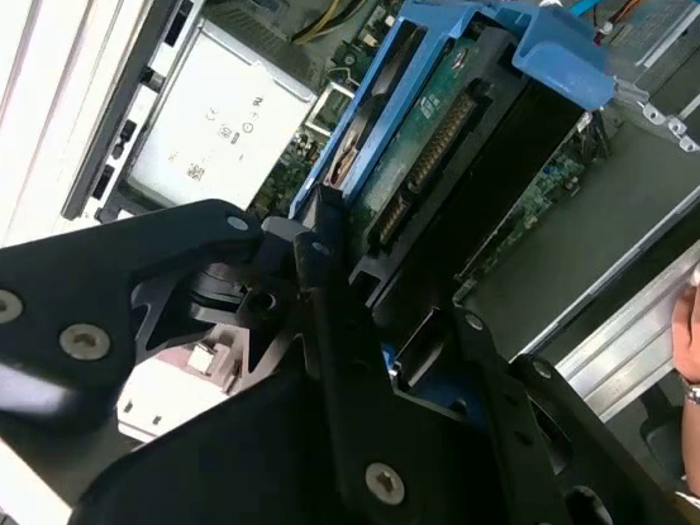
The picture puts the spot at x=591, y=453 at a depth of 0.10 m.
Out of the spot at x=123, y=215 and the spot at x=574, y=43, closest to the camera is the spot at x=574, y=43.
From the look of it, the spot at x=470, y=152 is 0.12 m from the camera.
